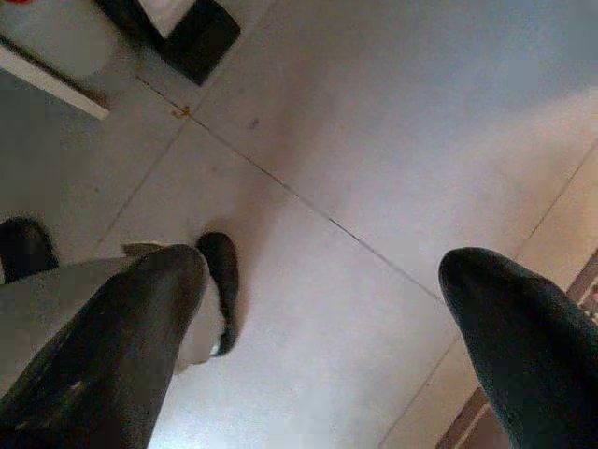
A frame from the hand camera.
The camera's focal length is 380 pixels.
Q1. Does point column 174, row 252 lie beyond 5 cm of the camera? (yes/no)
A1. Yes

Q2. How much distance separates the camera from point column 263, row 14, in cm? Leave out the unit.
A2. 57.2

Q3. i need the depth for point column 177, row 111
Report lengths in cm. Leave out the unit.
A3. 58.6

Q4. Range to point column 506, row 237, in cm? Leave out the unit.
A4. 60.7

